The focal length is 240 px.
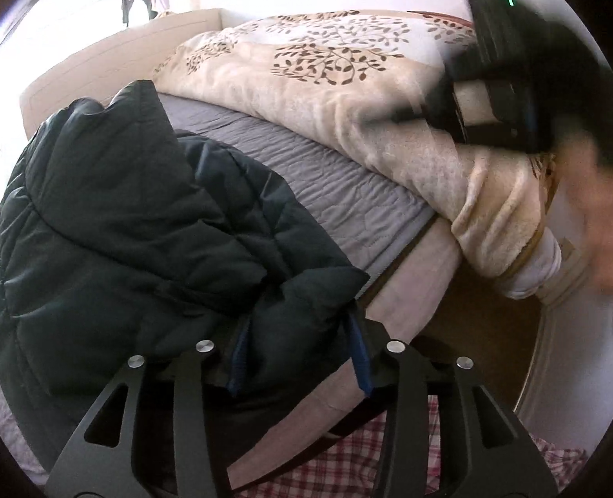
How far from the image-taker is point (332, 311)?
11.4 cm

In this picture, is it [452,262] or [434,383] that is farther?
[452,262]

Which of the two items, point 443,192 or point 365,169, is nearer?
point 443,192

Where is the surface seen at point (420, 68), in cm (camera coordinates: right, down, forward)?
(21.9, -33.9, 31.7)

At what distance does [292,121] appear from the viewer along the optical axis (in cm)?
36.0

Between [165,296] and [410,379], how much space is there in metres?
0.120

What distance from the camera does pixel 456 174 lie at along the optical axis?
212 mm

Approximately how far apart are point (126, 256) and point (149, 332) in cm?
4.3

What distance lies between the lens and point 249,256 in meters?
0.139

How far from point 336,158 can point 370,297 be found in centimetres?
22.2

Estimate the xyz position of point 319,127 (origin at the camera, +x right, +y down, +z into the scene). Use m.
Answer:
(0.020, -0.181, 0.325)

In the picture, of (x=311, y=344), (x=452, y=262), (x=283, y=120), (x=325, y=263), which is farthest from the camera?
(x=283, y=120)

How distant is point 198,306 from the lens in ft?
0.390

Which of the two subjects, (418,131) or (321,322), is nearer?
(321,322)

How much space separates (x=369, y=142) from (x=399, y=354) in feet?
0.905

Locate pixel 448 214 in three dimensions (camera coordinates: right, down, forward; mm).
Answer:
(171, -40, 250)

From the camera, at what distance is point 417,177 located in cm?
25.4

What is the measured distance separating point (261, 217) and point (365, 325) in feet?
0.347

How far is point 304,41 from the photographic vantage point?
472 mm

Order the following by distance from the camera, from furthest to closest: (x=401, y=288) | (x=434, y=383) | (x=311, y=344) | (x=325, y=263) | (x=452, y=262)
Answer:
(x=452, y=262), (x=401, y=288), (x=325, y=263), (x=311, y=344), (x=434, y=383)

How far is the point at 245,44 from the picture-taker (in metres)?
0.577

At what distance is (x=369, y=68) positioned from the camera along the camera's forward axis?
36.6cm

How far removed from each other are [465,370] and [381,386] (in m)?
0.032
